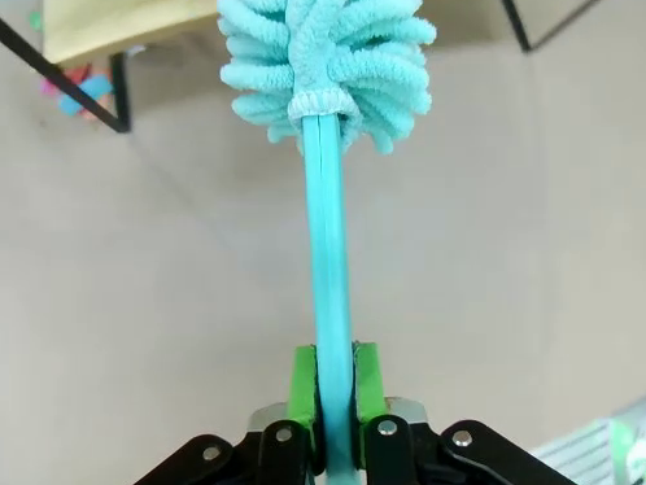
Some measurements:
Q1. Camera-to-chenille duster seen at x=326, y=23 range?
(A) 0.110 m (B) 0.058 m
A1. (A) 0.110 m

Q2. distance between the chenille duster seen at x=326, y=23 and the surface at x=537, y=291?
(A) 0.252 m (B) 0.383 m
A2. (B) 0.383 m

Q3. The surface at x=359, y=318 is how far from the camera?
(A) 0.040 m (B) 0.186 m (C) 0.086 m (D) 0.403 m
A3. (D) 0.403 m

Q4. How far away does the surface at x=190, y=40 sit from the point where this was shot?
(A) 0.110 m (B) 0.400 m (C) 0.209 m
A4. (B) 0.400 m

Q5. What is the distance between the camera and the surface at x=122, y=420?
(A) 0.383 m (B) 0.241 m (C) 0.151 m
A5. (A) 0.383 m

Q6. Taking 0.9 m as the threshold, is the surface at x=537, y=291 beyond it from the camera?
(A) Yes (B) No
A6. (B) No

Q7. please estimate depth for the surface at x=380, y=158
(A) 0.409 m (B) 0.891 m
A7. (A) 0.409 m

